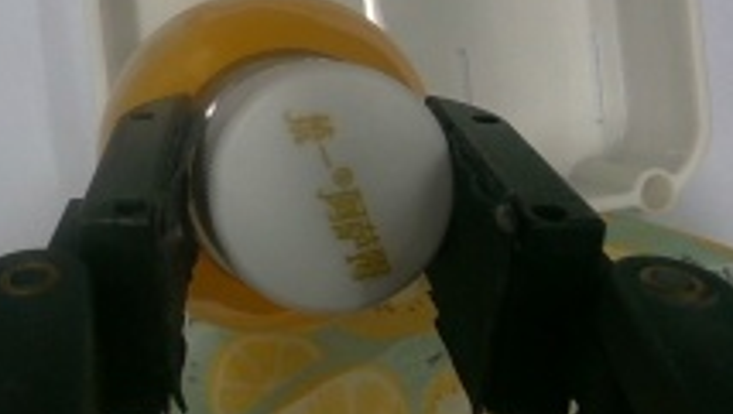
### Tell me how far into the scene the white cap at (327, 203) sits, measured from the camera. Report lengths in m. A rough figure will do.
About 0.09m.

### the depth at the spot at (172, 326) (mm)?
About 80mm.

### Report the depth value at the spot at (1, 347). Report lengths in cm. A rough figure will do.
About 6cm.

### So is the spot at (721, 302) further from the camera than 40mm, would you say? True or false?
True.

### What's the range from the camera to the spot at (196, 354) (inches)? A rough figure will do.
About 8in.

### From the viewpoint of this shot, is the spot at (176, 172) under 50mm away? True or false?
False.

